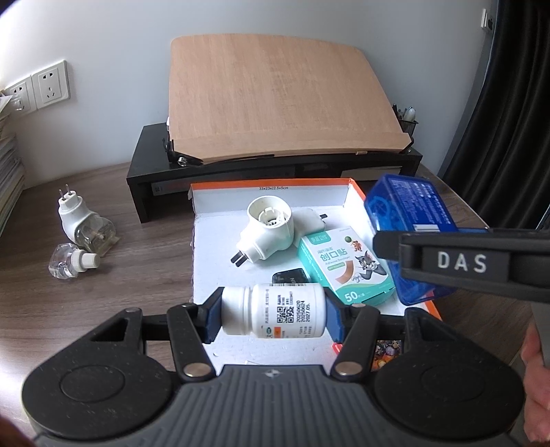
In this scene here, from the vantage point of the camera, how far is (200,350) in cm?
7.0

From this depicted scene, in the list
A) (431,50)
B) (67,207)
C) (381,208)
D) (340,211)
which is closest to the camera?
(381,208)

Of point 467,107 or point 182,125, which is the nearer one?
point 182,125

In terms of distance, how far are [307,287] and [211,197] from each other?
0.793 feet

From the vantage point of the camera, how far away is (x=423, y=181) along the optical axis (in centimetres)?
17.7

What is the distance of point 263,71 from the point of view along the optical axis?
1.165ft

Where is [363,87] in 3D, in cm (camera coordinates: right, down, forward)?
(16.8, -27.6, 40.4)

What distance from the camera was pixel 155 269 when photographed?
0.280 m

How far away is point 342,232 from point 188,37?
42.3 centimetres

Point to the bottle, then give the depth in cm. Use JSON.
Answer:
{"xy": [275, 313], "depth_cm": 12.3}

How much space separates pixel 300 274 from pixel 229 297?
147 mm

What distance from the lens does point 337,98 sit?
0.380 meters

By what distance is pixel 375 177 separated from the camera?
454 millimetres

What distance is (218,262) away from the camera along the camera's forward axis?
295 mm

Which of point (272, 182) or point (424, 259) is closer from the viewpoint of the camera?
point (424, 259)

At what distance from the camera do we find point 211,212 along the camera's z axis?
13.93 inches

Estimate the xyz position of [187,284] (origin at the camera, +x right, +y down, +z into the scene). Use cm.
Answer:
(-9.6, 5.5, 27.1)

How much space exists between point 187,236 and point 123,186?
0.622ft

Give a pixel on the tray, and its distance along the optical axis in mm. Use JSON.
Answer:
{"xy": [354, 193], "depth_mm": 355}
